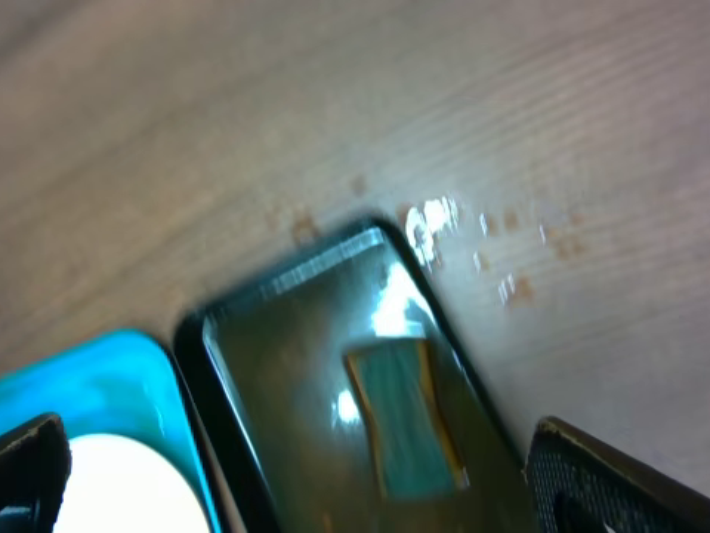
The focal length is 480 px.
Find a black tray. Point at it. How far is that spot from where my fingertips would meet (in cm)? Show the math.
Where the fingertips would meet: at (294, 440), depth: about 9.5 cm
Black tray: at (265, 341), depth: about 37.1 cm
Ahead = object depth - fingertip depth = 37.1 - 9.5 = 27.6 cm
Right of the fingertips: about -2.3 cm
Down from the fingertips: about 2.5 cm
Total distance = sqrt(ahead^2 + right^2 + down^2) = sqrt(27.6^2 + (-2.3)^2 + 2.5^2) = 27.8 cm
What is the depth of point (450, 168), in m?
0.344
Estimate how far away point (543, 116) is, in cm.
32.9
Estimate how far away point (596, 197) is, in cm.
31.3
